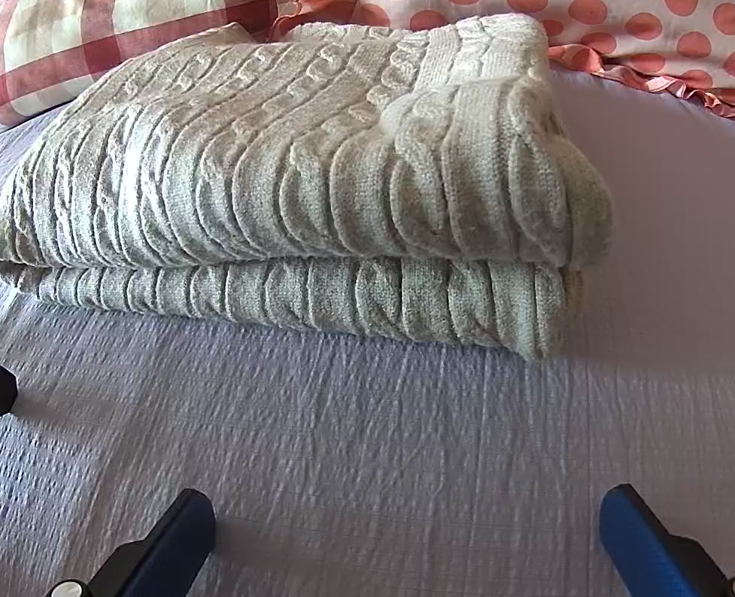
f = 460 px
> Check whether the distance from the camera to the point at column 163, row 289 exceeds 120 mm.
yes
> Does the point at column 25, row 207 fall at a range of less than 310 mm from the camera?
yes
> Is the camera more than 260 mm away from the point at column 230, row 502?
no
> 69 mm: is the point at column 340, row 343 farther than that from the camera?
yes
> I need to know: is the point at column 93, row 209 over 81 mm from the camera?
yes
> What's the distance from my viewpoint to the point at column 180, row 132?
125 mm
